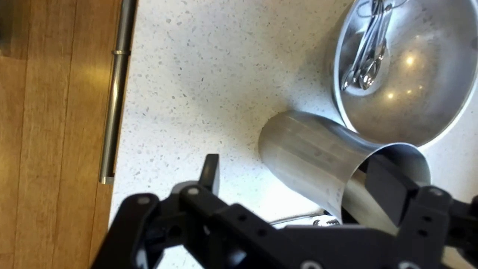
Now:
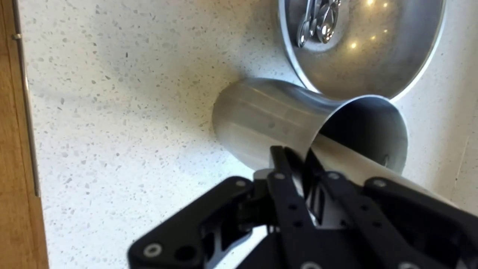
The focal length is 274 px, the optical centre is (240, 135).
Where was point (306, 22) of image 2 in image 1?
[351, 71]
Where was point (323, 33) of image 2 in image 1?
[364, 81]
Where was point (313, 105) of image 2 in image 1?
[354, 144]
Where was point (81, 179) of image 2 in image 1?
[147, 174]
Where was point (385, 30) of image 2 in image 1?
[420, 86]
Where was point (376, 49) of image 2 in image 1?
[410, 100]
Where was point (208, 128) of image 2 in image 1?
[254, 148]
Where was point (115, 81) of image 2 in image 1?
[189, 99]
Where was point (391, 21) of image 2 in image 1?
[427, 79]
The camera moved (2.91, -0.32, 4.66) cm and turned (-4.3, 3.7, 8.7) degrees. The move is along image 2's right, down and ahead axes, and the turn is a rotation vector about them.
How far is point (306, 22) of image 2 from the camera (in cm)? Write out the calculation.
In image 1: (351, 71)
Lens distortion: small
Without the rotation = (351, 71) rotated by (4.3, -3.7, -8.7) degrees = (321, 36)
Disparity in x = 321 - 306 = 15 px
Pixels from centre = 321 - 240 = 81 px
Depth = (focal length * move right - pixels from centre * move ahead) / disparity = (274 * 2.91 - 81 * 4.66) / 15 = (797.34 - 377.46) / 15 = 419.88 / 15 = 28.0 cm
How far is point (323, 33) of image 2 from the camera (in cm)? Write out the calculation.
In image 1: (364, 81)
Lens distortion: small
Without the rotation = (364, 81) rotated by (4.3, -3.7, -8.7) degrees = (335, 44)
Disparity in x = 335 - 323 = 12 px
Pixels from centre = 335 - 240 = 95 px
Depth = (focal length * move right - pixels from centre * move ahead) / disparity = (274 * 2.91 - 95 * 4.66) / 12 = (797.34 - 442.7) / 12 = 354.64 / 12 = 29.6 cm
